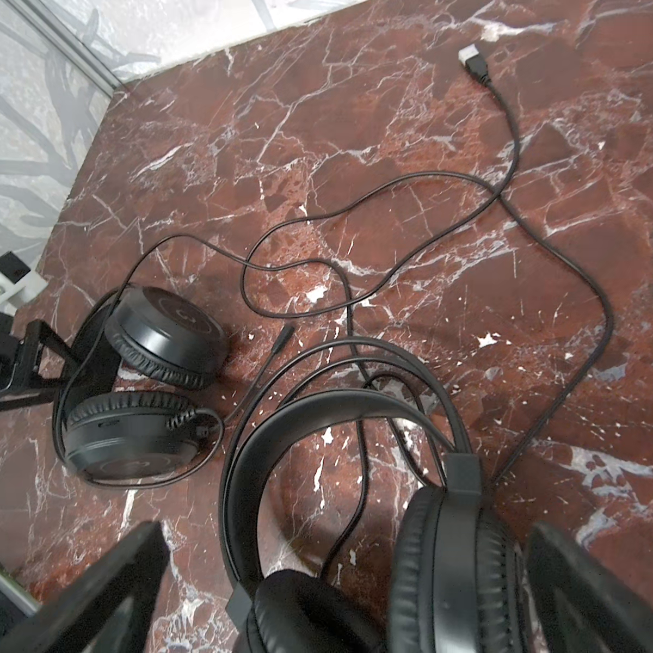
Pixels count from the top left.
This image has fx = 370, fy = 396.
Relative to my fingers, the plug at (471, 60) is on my right.
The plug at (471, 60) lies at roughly thirty-five centimetres from the camera.
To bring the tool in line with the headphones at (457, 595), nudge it right.
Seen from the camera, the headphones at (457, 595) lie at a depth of fifteen centimetres.
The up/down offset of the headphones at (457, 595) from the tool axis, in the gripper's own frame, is seven centimetres down.
